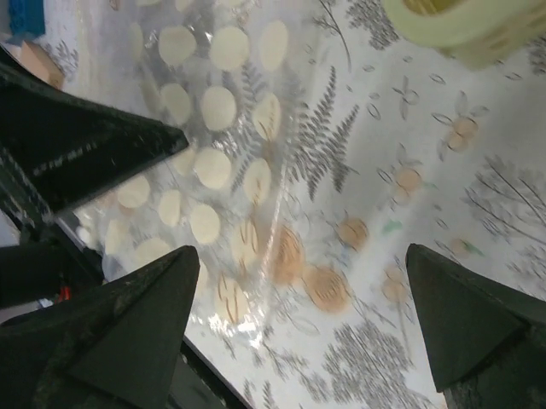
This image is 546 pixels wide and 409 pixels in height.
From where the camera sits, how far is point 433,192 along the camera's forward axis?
0.179 m

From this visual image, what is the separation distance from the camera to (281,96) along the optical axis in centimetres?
23.4

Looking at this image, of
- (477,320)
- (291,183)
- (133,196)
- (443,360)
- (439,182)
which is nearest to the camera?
(477,320)

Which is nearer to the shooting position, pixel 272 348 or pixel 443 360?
pixel 443 360

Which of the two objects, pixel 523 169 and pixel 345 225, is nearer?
pixel 523 169

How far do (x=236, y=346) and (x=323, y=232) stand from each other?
4.58 inches

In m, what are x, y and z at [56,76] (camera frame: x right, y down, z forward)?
(-0.225, -0.134, 0.404)

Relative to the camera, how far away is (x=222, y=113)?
0.267 metres

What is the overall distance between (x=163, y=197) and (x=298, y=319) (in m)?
0.154

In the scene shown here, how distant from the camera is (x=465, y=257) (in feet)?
0.563

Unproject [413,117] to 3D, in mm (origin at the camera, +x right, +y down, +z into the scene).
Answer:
(72, -45, 184)

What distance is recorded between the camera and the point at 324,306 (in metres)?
0.223

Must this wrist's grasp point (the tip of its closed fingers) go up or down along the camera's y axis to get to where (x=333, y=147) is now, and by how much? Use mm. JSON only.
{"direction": "up", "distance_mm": 53}

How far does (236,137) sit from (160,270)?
0.157 metres

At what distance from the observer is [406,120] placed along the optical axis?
0.186 m

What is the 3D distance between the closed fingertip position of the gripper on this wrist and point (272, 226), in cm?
9.6

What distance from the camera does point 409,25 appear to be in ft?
0.337

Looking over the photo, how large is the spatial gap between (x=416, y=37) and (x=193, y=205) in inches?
8.70

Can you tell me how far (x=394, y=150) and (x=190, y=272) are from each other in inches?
4.73

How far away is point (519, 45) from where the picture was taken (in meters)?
0.148

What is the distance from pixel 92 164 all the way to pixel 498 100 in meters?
0.200

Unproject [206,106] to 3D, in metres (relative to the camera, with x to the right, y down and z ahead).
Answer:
(-0.048, -0.072, 0.277)

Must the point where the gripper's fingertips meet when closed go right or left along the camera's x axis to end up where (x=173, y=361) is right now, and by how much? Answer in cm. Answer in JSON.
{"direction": "left", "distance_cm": 4.5}

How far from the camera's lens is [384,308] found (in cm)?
19.9

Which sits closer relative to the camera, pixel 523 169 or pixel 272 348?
pixel 523 169

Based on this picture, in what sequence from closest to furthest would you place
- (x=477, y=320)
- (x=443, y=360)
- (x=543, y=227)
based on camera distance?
(x=477, y=320) → (x=443, y=360) → (x=543, y=227)

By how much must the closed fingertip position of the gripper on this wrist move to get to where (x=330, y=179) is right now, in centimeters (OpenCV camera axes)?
(2.2, -3.5, 6.7)
